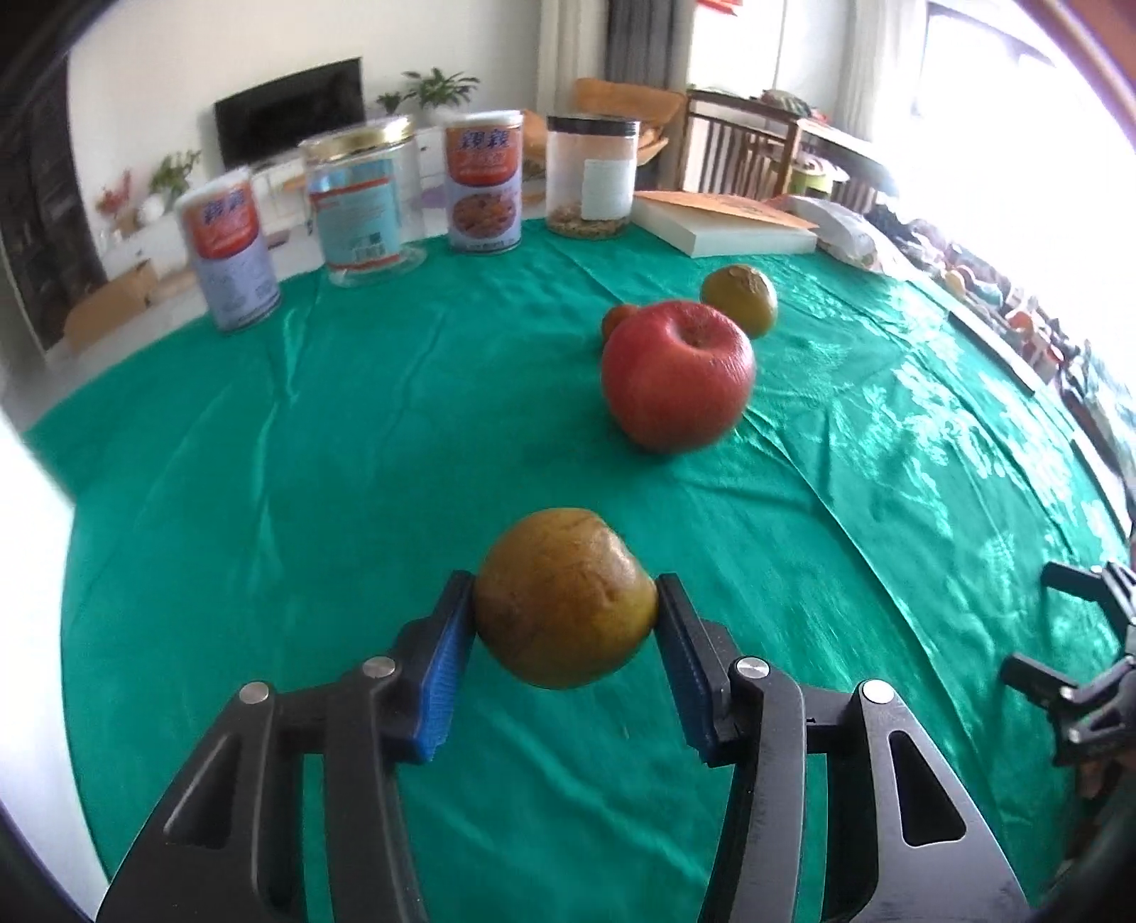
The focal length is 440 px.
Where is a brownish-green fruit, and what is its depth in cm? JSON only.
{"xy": [566, 603], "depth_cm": 9.2}
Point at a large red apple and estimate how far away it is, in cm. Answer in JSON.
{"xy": [676, 366], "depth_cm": 15.7}
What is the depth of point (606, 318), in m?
0.231
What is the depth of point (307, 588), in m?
0.144
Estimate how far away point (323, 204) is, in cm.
24.1
